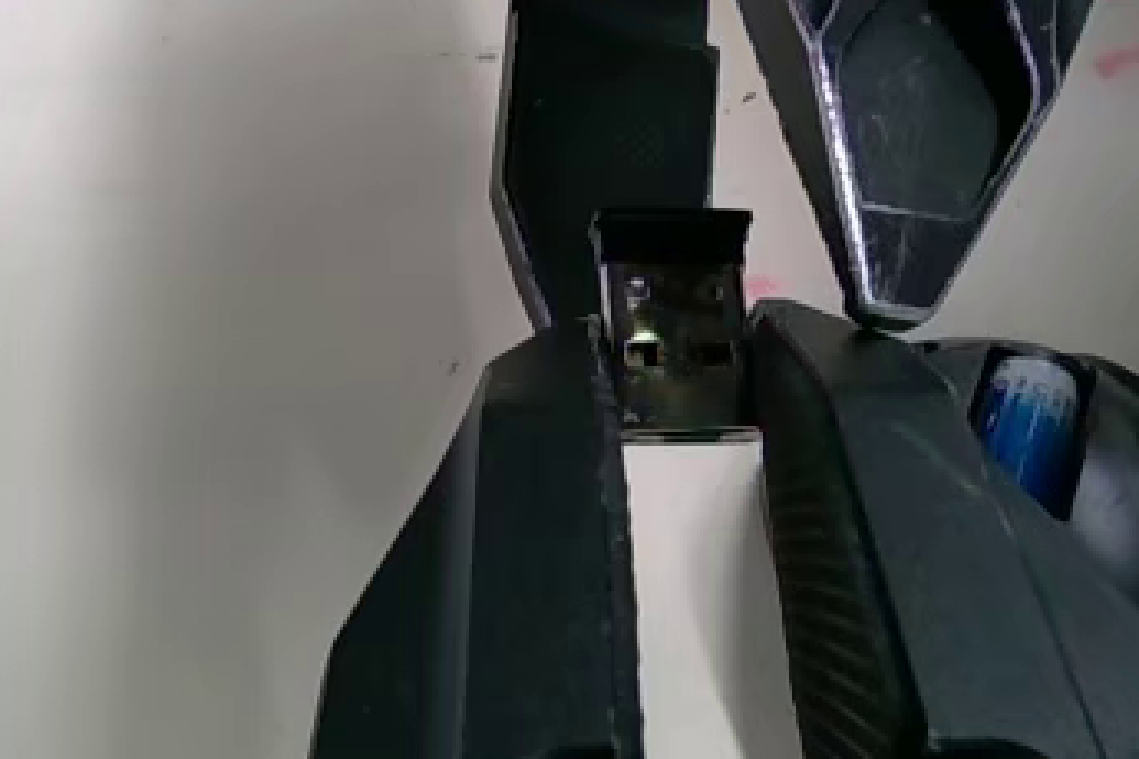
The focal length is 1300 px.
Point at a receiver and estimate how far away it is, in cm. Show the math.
Position in the image: (678, 338)
Edge pixels: (671, 209), (671, 440)
Span in the image = 440 - 209 = 231 px
Real span: about 1.7 cm
Distance from the camera = focal length * real span / span in the image = 1300 * 1.7 / 231 = 9.6 cm
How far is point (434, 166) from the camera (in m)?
0.25
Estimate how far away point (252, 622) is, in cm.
19.8
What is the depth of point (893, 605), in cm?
6.5
